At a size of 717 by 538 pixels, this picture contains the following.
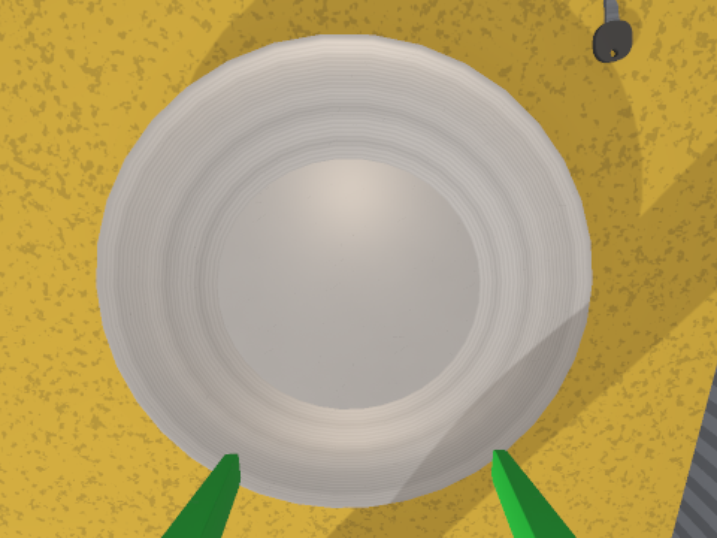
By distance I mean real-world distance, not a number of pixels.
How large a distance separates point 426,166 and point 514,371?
0.411 ft

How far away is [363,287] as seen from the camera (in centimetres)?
24.0

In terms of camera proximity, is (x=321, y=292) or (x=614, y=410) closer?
(x=321, y=292)

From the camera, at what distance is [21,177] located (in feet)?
0.743

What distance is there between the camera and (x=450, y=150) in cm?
21.6

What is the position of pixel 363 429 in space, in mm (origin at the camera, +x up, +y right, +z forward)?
(-96, 3, 259)

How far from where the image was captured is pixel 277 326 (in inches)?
9.66

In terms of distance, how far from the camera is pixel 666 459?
0.278 metres

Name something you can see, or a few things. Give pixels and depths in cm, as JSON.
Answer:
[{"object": "key", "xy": [611, 35], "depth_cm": 21.0}, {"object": "plate", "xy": [344, 269], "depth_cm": 23.8}]

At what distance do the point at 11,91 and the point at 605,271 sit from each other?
12.84 inches

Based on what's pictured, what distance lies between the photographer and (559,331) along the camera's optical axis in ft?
0.762

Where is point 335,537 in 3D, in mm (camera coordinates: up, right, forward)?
(-179, -15, 288)

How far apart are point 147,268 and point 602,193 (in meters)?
0.246

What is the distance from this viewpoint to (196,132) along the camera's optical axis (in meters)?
0.205

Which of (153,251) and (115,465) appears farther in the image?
(115,465)

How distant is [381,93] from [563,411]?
218 millimetres

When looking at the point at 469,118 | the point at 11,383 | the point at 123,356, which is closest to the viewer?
the point at 469,118

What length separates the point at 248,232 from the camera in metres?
0.232
